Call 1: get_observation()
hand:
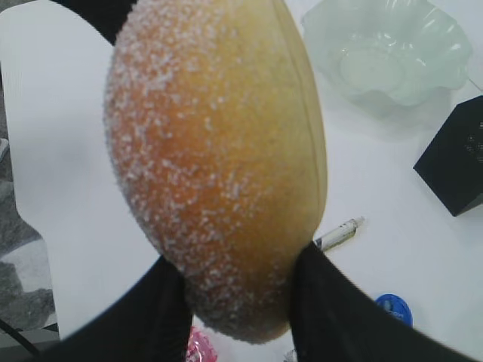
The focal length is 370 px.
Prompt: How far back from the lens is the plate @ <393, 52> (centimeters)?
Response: about 55.1 cm

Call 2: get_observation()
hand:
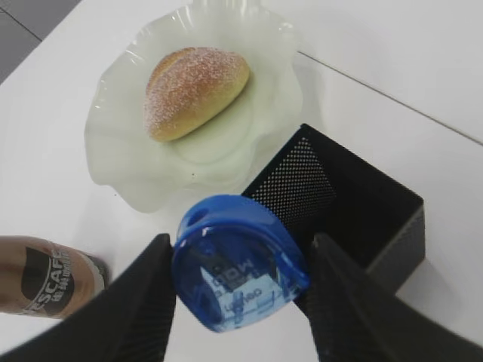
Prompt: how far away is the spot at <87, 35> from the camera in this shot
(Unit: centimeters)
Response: about 54.1 cm

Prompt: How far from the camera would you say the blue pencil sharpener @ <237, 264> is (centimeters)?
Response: about 10.8 cm

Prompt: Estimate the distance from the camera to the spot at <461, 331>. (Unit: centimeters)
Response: about 22.4 cm

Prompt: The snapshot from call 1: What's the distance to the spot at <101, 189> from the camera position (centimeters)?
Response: about 44.0 cm

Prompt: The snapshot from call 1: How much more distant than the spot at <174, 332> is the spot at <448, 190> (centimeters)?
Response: about 31.5 cm

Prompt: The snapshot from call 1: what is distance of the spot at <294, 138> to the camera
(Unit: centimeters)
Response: about 8.9 cm

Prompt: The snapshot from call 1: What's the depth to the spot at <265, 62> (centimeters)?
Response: about 8.6 cm

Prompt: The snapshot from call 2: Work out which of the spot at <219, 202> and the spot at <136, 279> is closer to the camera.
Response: the spot at <136, 279>

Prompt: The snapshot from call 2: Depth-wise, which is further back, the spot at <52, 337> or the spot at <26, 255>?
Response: the spot at <26, 255>

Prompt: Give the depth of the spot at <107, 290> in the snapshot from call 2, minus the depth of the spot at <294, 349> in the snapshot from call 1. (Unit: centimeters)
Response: -25.6 cm

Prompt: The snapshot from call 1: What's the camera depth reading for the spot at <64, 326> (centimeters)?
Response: about 35.8 cm

